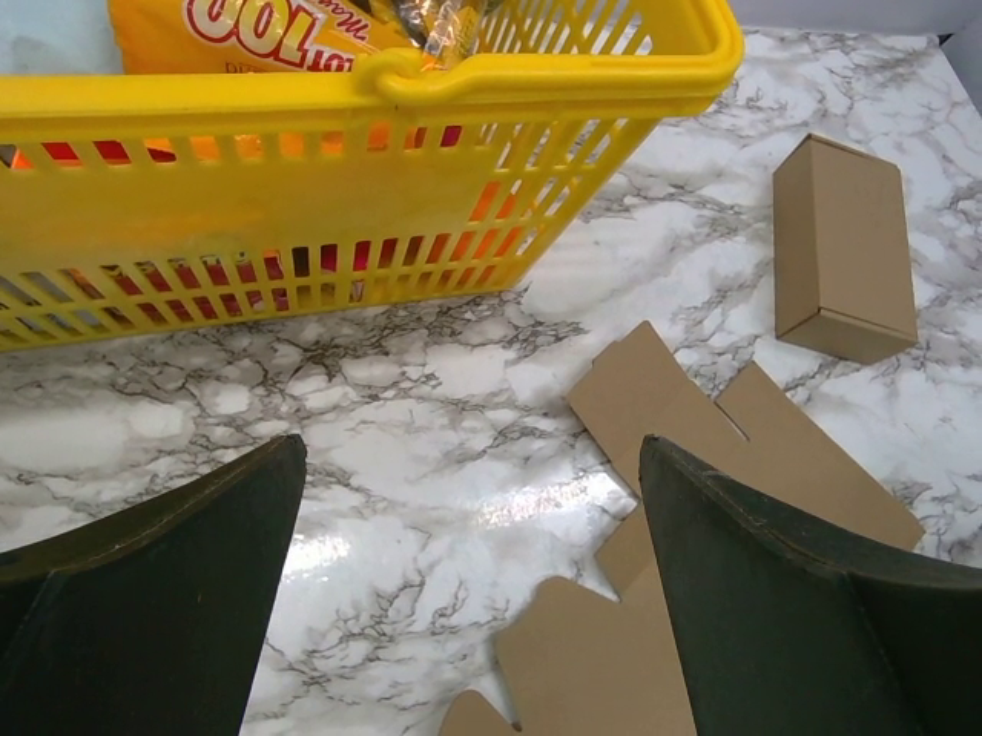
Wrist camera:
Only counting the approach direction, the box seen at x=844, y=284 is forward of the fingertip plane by 27 cm.
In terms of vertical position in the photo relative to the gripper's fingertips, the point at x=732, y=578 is further down.
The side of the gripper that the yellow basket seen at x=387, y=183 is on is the left.
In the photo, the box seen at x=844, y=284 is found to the right of the gripper.
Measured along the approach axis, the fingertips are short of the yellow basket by 16 cm.
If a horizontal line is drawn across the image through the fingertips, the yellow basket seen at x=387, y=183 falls above it.
